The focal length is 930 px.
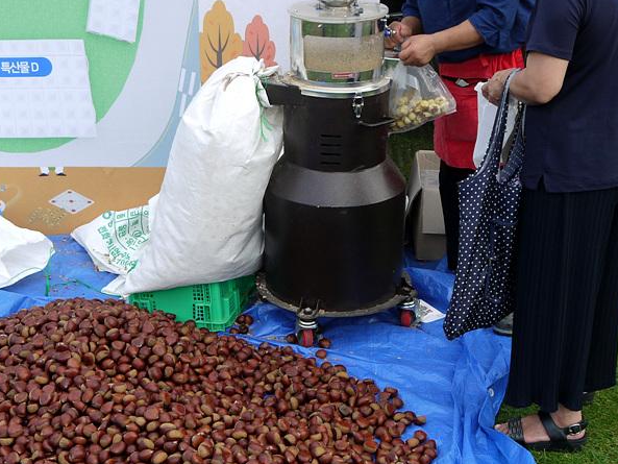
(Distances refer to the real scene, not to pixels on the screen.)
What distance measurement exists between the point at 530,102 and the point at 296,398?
1269mm

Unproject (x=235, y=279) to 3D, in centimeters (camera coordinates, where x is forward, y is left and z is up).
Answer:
(381, 30, -20)

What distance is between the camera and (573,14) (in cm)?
240

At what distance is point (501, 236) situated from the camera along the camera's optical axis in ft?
9.29

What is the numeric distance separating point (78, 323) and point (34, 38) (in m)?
1.50

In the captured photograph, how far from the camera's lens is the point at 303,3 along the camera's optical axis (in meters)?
3.74

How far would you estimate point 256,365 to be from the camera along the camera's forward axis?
334 cm

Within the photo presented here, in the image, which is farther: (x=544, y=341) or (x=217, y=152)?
(x=217, y=152)

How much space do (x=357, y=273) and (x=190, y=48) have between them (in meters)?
1.41

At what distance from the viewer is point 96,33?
166 inches

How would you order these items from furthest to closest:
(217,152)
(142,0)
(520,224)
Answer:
(142,0) > (217,152) > (520,224)

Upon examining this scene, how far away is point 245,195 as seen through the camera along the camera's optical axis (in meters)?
3.56

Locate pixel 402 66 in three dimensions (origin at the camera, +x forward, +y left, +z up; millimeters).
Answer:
(3605, -361, 638)

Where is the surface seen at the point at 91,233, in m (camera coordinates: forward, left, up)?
(4.30, 1.00, -0.01)

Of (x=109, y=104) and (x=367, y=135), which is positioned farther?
(x=109, y=104)

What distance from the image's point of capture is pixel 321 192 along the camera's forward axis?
11.3ft

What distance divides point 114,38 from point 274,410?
1.98 metres

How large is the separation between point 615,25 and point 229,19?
213 centimetres

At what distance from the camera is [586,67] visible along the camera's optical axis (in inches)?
98.1

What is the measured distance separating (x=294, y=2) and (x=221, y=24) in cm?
34

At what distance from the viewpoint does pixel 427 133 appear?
6.24m

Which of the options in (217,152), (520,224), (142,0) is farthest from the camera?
(142,0)
